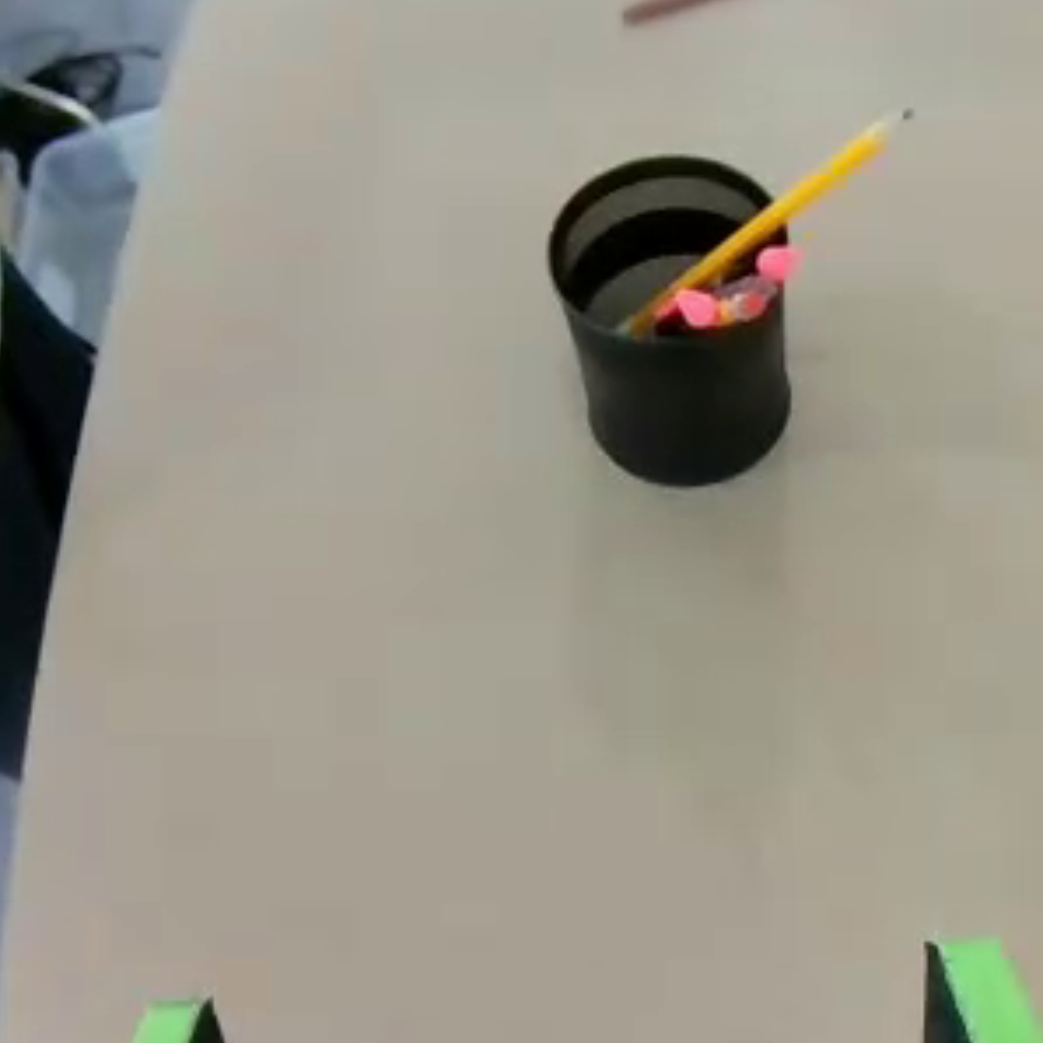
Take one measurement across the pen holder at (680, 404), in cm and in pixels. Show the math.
Real span ≈ 12.5 cm
Edge pixels: (648, 158), (695, 484)
Span in the image = √((695 − 648)² + (484 − 158)²) = 329 px
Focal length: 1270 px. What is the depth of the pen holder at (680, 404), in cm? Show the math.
Distance = focal length × real span ÷ span in the image = 1270 × 12.5 ÷ 329 = 48.3 cm
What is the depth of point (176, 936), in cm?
46.6
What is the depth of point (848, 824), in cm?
43.8
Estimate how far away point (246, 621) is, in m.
0.509
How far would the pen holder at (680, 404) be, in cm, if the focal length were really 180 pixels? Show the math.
Distance = focal length × real span ÷ span in the image = 180 × 12.5 ÷ 329 = 6.8 cm
